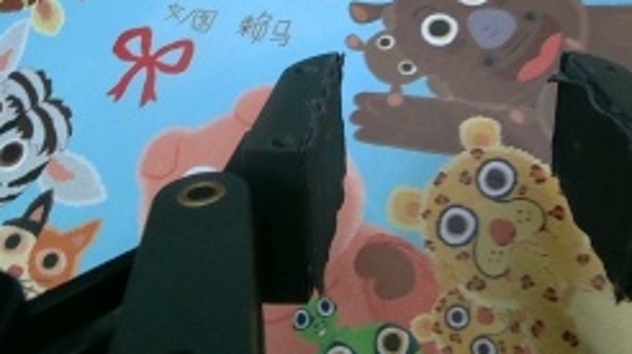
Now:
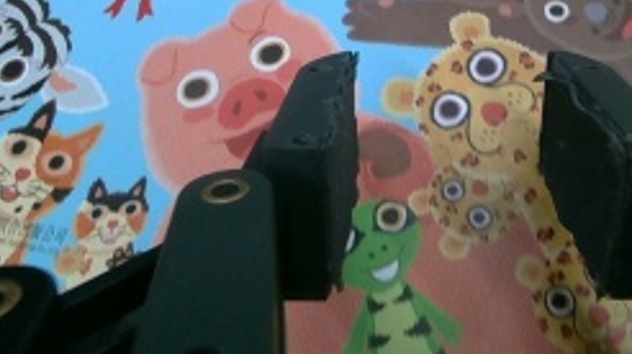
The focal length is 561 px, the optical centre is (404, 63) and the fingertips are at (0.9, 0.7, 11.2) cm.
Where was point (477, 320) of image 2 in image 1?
out of view
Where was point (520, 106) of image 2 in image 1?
[529, 225]
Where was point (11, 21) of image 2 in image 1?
[12, 99]
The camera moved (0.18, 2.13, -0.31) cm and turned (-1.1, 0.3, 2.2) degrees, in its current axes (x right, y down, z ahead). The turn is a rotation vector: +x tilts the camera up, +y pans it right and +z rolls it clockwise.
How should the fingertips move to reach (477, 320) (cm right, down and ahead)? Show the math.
Match in image 1: out of view, so can't triangulate
Depth ≈ 10.0 cm
Right of the camera = (x − centre x) × depth / focal length = (477 − 404) × 10.0 / 561 = 1.3 cm
Down from the camera = (y − centre y) × depth / focal length = (320 − 63) × 10.0 / 561 = 4.6 cm
From the fingertips = (right, down, depth) − fingertips = (1.3, 4.6, 10.0) − (0.9, 0.7, 11.2) = (0.4, 3.9, -1.2) cm
Between the fingers? no
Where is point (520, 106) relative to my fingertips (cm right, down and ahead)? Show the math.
Match in image 1: (529, 225)
Lens distortion: small
Without the rotation = (529, 225) rotated by (1.1, -0.3, -2.2) degrees = (531, 208)
Disparity in y = 208 − 106 = 102 px
Pixels from centre = 208 − 63 = 145 px
Depth = (focal length × move down − pixels from centre × move ahead) / disparity = (561 × 2.13 − 145 × (-0.31)) / 102 = (1194.93 − (-44.95)) / 102 = 1239.88 / 102 = 12.2 cm
Right of the camera = (x − centre x) × depth / focal length = (520 − 404) × 12.2 / 561 = 2.5 cm
Down from the camera = (y − centre y) × depth / focal length = (106 − 63) × 12.2 / 561 = 0.9 cm
From the fingertips = (right, down, depth) − fingertips = (2.5, 0.9, 12.2) − (0.9, 0.7, 11.2) = (1.6, 0.2, 1.0) cm
Between the fingers? maybe
